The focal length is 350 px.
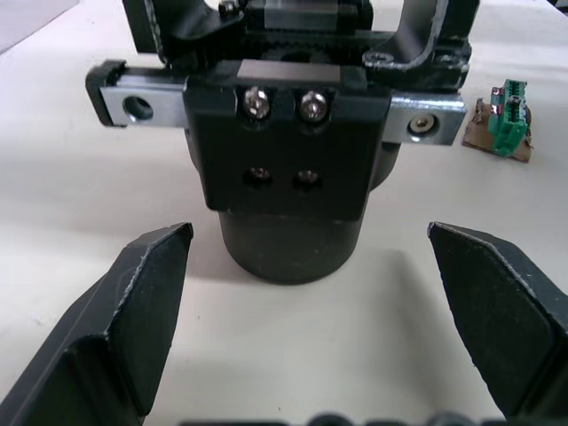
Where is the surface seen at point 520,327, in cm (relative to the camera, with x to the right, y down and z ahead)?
(4.4, 2.1, 6.3)

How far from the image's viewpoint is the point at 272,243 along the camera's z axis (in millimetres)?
95

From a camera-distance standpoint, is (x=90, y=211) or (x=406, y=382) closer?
(x=406, y=382)

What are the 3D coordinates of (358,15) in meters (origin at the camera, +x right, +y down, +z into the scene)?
(0.020, -0.050, 0.088)

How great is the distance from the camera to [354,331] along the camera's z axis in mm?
98

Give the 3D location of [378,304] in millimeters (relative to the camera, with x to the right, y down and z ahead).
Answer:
(29, 28, 104)

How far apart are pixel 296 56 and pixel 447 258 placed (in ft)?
0.208

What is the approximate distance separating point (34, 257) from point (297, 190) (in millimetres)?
97

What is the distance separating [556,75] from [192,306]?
0.779ft

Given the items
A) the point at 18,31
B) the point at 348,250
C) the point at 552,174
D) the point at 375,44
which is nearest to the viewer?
the point at 375,44

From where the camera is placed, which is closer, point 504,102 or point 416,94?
point 416,94

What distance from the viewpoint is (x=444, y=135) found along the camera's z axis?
70 mm

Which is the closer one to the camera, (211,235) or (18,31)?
(211,235)

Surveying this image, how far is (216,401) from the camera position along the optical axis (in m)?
0.085

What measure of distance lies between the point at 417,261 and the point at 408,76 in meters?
0.066

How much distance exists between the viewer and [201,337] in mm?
96

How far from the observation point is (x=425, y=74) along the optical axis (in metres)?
0.067

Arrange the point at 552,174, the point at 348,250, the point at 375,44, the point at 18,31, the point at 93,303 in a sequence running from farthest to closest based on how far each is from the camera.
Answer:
the point at 18,31 > the point at 552,174 > the point at 348,250 > the point at 375,44 > the point at 93,303

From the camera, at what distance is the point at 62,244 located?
0.118m

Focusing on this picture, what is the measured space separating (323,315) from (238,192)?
0.162ft

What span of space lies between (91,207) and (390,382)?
4.57 inches

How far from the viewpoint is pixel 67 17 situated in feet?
0.894

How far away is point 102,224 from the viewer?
4.86 inches
